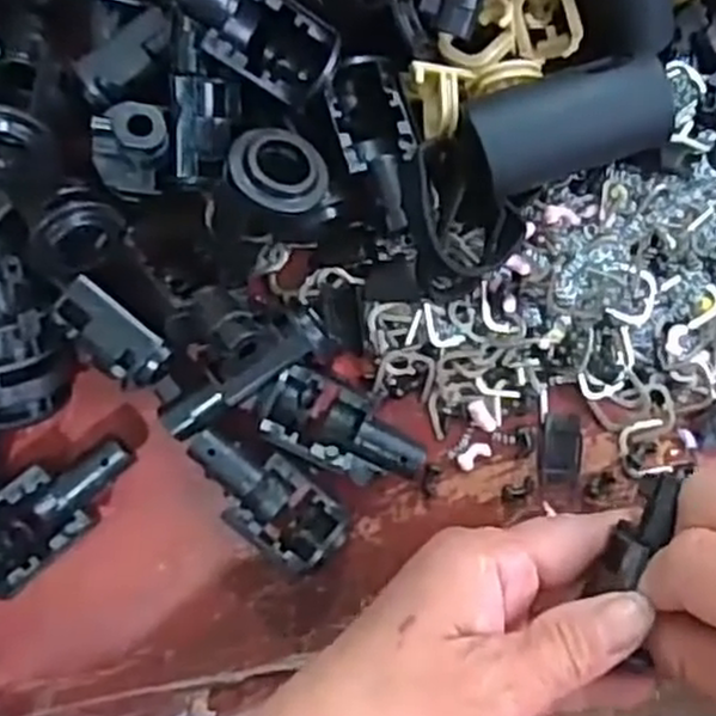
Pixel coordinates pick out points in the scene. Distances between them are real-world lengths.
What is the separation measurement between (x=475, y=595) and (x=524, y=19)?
175 mm

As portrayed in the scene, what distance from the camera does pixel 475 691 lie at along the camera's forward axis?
212 mm

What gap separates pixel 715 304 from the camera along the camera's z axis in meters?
0.274

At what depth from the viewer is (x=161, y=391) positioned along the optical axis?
0.279 meters

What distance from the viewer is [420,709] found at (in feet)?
0.696

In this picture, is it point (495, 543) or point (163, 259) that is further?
point (163, 259)

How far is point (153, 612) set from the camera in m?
0.294

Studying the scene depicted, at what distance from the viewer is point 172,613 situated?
0.964 feet

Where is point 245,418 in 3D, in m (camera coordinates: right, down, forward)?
(-0.032, 0.018, 0.276)

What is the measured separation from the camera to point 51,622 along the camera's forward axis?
296mm

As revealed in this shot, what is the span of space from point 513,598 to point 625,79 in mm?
152

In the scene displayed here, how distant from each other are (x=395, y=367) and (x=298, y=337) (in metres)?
0.036

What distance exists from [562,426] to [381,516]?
0.218 feet

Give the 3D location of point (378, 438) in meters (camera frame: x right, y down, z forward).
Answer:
(0.008, 0.024, 0.272)

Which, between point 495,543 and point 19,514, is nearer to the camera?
point 495,543

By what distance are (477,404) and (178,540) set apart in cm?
10.3

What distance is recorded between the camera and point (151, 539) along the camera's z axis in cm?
29.3

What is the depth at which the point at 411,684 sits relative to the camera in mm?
215

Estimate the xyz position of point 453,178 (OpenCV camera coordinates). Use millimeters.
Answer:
(29, -54, 257)

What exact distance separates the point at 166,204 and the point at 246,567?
0.116 m
